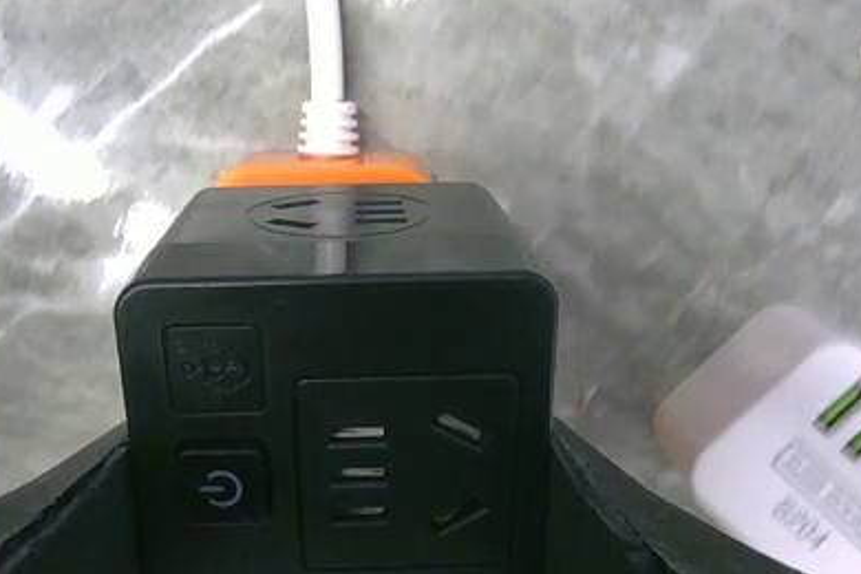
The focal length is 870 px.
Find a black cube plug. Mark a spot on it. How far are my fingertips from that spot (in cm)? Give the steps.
Where the fingertips would meet: pixel (345, 432), depth ≈ 14.9 cm
Black cube plug: pixel (338, 352), depth ≈ 11.6 cm
Forward = object depth - fingertip depth = 11.6 - 14.9 = -3.3 cm
Right of the fingertips ≈ 0.0 cm
Down from the fingertips ≈ -1.5 cm
Total distance = √(forward² + right² + down²) = √((-3.3)² + 0.0² + (-1.5)²) = 3.6 cm
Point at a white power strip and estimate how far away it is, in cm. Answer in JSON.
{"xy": [809, 451], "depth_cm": 18.9}
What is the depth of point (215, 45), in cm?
20.0
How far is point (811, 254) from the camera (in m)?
0.208
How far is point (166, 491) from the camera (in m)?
0.123
